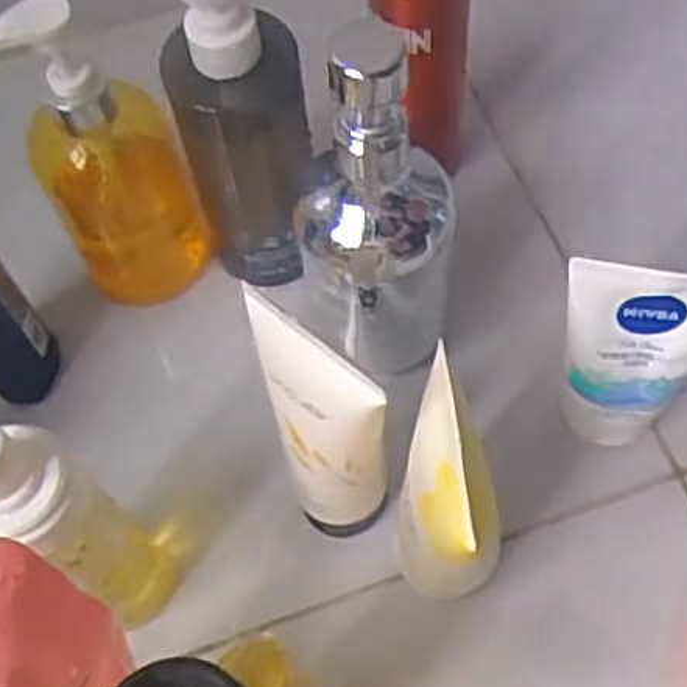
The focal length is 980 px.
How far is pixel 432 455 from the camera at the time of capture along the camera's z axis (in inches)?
14.09

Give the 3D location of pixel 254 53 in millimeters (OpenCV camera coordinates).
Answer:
(-38, -123, 421)

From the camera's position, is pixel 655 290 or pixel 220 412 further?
pixel 220 412

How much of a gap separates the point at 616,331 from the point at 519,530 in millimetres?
118

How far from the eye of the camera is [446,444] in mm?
347

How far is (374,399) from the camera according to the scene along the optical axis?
335 mm

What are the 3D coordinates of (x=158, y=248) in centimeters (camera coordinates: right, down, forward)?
(-9.8, -5.0, 52.4)

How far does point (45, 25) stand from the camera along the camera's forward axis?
39.8 cm

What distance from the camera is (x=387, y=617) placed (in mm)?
464

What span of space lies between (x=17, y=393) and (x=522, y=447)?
0.26m

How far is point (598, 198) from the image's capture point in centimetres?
57.1

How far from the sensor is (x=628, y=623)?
1.494ft

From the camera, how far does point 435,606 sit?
1.522 ft

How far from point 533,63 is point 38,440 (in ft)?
1.35

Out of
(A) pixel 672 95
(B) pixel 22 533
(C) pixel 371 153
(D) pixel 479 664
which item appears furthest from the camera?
(A) pixel 672 95

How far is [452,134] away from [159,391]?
0.21 meters

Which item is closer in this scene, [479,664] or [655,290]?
[655,290]

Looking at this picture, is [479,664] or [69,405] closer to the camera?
[479,664]

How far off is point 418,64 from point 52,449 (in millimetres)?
263

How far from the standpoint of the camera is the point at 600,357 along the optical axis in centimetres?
43.6

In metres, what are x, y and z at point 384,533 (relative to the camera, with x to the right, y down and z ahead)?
(0.020, 0.094, 0.484)

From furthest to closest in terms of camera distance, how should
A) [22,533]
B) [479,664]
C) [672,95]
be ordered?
[672,95], [479,664], [22,533]

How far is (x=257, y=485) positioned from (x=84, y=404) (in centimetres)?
10.5
